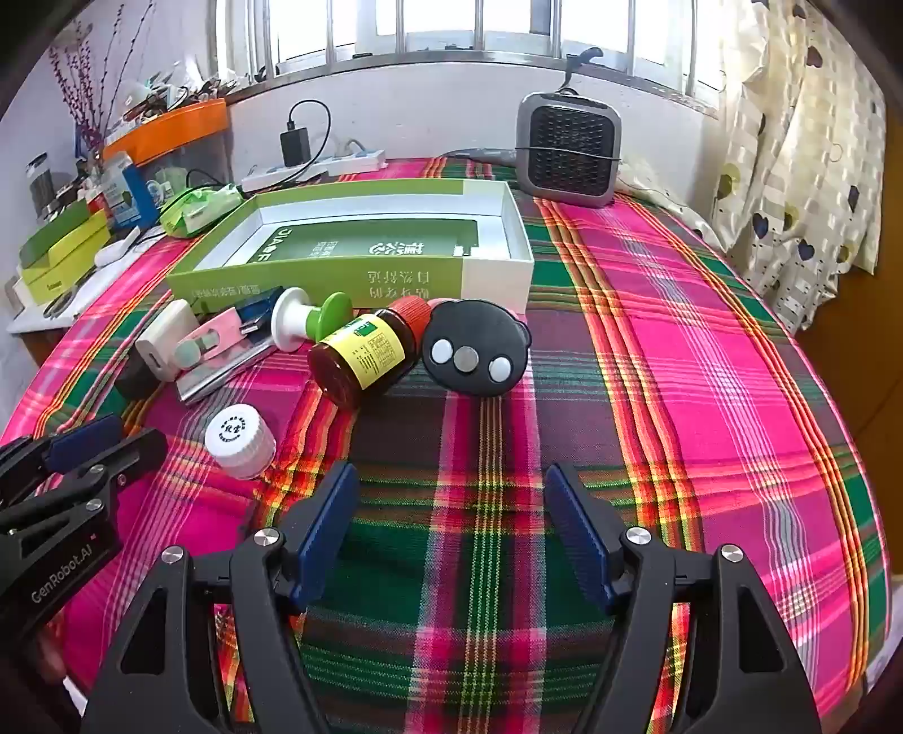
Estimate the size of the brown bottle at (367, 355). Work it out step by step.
Real size: about 5.7 cm
Opposite edges: (319, 386), (429, 317)
Apparent size = sqrt((429 - 319)^2 + (386 - 317)^2) = 130 px
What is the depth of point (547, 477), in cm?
11.1
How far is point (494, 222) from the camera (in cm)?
27.8
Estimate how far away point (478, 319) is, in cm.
14.1
